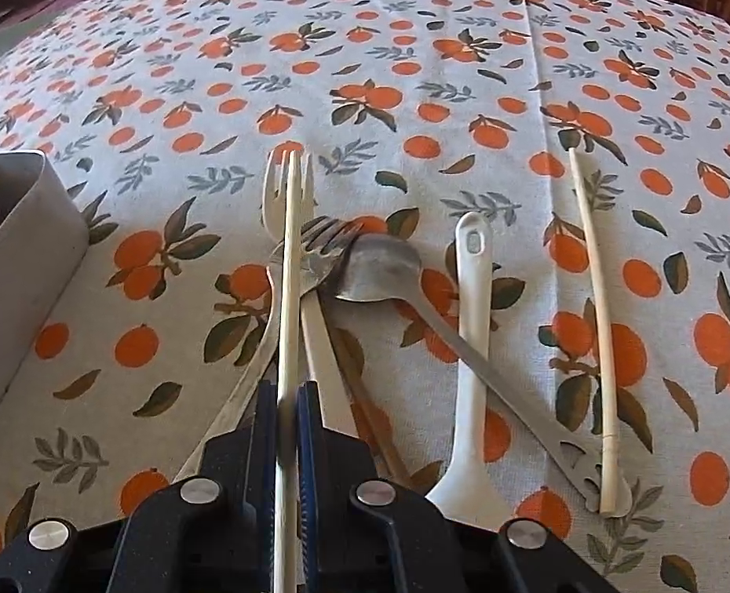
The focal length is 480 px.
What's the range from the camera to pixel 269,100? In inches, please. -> Pixel 269,100 is at a depth of 11.9 inches.
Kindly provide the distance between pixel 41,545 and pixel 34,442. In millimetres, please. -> The vector from pixel 41,545 to pixel 34,442 has a length of 138 millimetres.
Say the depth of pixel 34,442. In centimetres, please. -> The distance from the camera to pixel 34,442 is 16.0 centimetres.
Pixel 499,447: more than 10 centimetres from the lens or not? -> yes
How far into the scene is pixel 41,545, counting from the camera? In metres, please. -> Seen from the camera, pixel 41,545 lies at a depth of 0.056 metres.
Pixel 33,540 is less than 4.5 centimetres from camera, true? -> no
